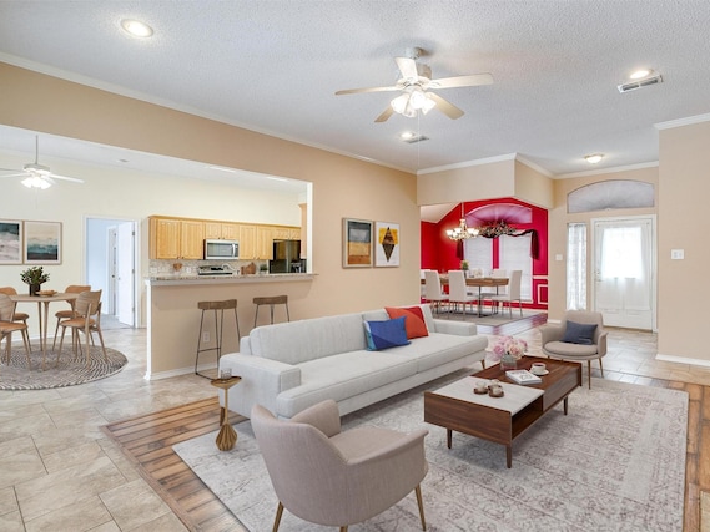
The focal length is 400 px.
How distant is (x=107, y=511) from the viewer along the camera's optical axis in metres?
2.08

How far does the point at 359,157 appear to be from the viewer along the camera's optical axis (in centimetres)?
639

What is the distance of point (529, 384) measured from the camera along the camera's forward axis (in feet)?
9.69

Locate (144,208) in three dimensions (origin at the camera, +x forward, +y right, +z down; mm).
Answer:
(7655, -3980, -1084)

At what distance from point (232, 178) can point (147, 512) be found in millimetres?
6859

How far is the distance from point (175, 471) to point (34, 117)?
322 centimetres

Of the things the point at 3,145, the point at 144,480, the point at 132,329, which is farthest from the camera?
the point at 132,329

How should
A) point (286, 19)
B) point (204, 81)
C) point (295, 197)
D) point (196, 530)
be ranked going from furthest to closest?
1. point (295, 197)
2. point (204, 81)
3. point (286, 19)
4. point (196, 530)

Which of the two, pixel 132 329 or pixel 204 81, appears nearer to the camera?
pixel 204 81

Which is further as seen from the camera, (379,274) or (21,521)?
(379,274)

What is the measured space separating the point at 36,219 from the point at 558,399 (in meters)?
7.72

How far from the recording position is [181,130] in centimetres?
442

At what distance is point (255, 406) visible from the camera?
1.74 m

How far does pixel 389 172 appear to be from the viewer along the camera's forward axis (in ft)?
22.8

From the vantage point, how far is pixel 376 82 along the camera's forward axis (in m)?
3.82

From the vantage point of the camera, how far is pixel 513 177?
248 inches

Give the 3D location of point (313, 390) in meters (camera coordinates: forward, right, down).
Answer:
(2.78, -0.28, 0.86)

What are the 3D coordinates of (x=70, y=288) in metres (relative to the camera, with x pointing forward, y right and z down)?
(5.98, -4.19, 0.33)

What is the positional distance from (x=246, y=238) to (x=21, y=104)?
544cm

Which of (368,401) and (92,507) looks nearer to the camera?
(92,507)

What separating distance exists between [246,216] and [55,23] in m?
6.03

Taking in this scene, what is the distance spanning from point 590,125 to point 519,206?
577 centimetres

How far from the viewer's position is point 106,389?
159 inches
